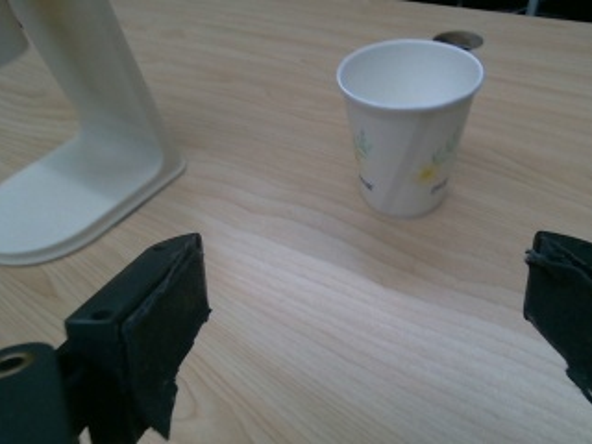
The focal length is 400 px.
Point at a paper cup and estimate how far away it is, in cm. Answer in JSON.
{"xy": [411, 124], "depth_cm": 18.6}
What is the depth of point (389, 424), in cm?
16.6
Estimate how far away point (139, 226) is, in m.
0.258
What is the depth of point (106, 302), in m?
0.066
